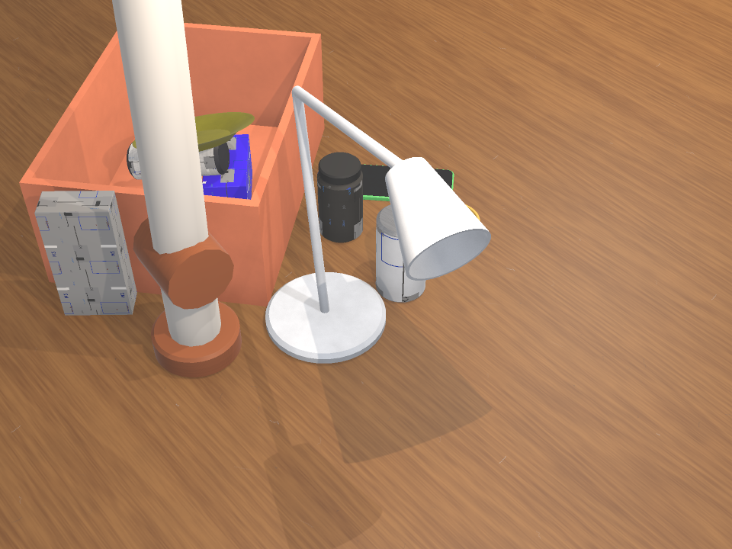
The estimated depth of point 194,42 from the camera is one hundred fifty-two centimetres.
From where the picture was taken, the box at 87,252 is about one hundred twenty-four centimetres away.
The distance from the camera to point 322,150 is one hundred fifty-seven centimetres.
